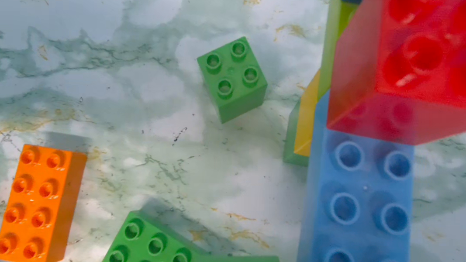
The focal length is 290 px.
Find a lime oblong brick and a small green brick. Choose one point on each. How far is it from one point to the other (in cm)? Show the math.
Lime oblong brick: at (152, 256), depth ~ 16.8 cm
Small green brick: at (233, 76), depth ~ 16.9 cm
Offset in the image plane ~ 10.8 cm
Depth offset = 16.9 - 16.8 = 0.1 cm
Distance = sqrt(offset in the image plane**2 + depth offset**2) = sqrt(10.8**2 + 0.1**2) = 10.8 cm
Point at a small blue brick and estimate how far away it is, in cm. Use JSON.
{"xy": [353, 256], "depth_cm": 9.6}
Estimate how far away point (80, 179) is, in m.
0.195
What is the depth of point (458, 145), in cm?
19.8
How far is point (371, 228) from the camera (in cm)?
9.8
